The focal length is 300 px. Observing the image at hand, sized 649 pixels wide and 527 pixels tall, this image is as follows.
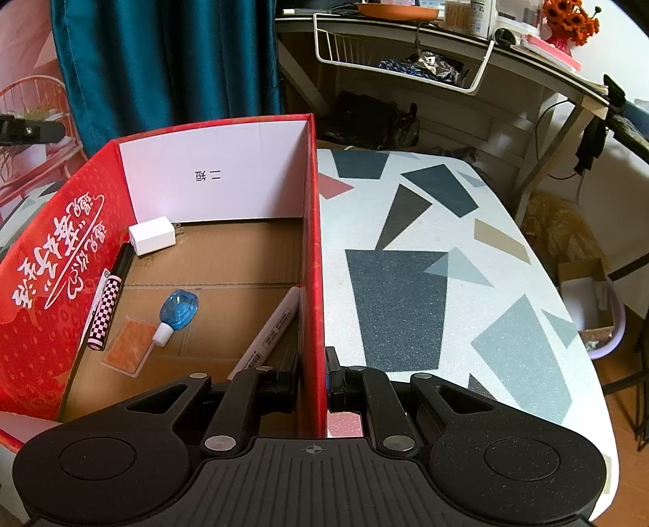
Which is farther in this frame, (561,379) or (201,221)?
(201,221)

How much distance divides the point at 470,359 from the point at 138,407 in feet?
0.834

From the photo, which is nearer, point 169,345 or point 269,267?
point 169,345

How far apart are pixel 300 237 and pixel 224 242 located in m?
0.084

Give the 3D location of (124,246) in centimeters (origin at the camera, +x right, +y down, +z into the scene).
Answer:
(-21.2, -4.4, 29.9)

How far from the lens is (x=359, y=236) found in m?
0.342

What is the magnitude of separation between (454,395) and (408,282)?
0.758 ft

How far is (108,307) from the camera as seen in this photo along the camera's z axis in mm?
248

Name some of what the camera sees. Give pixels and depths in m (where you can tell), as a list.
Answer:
- patterned table [405, 304]: 0.277 m
- red box [312, 243]
- small blue dispenser [178, 307]: 0.250 m
- flat orange card [130, 345]: 0.234 m
- white marker [276, 328]: 0.241 m
- white plug adapter [151, 235]: 0.294 m

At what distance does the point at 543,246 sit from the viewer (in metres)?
0.731

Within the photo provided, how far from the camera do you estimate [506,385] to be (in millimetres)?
218

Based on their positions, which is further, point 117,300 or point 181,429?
point 117,300

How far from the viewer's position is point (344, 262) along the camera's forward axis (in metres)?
0.312

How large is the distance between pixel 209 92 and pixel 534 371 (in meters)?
0.640

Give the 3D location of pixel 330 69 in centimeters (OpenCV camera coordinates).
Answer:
(7.1, -75.5, 87.2)

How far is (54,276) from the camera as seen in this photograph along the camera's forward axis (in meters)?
0.190

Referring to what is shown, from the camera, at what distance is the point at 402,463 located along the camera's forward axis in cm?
5.0

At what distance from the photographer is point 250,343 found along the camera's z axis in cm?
24.1
